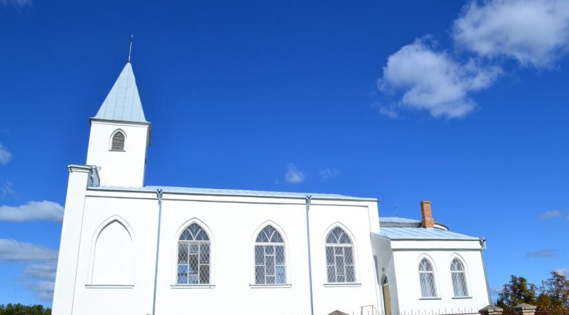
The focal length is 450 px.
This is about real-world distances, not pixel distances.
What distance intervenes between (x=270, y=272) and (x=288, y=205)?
3239mm

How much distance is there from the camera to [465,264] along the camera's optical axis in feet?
71.7

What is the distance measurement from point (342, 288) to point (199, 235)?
688cm

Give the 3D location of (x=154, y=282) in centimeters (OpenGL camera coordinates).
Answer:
(-524, -505, -1831)

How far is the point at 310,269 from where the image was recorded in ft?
67.4

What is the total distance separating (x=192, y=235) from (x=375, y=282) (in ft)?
28.7

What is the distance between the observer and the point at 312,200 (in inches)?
860

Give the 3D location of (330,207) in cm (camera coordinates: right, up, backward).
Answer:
(222, -242, -2206)

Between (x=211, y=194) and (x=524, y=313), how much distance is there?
42.3 ft

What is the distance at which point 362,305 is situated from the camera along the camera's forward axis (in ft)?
67.6

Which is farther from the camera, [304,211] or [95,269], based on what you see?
[304,211]

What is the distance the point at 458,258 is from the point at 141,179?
16.0 meters

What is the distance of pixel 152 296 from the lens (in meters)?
18.1

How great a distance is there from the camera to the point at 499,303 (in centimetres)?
3459

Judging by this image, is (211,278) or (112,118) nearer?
(211,278)

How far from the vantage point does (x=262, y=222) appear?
2080 cm

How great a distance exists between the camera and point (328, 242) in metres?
21.6

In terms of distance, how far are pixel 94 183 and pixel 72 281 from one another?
460 centimetres

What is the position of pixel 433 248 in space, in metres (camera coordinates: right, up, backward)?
(7.07, -4.34, -21.52)

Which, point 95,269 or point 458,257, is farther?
point 458,257

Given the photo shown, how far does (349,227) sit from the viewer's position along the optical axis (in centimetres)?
2200
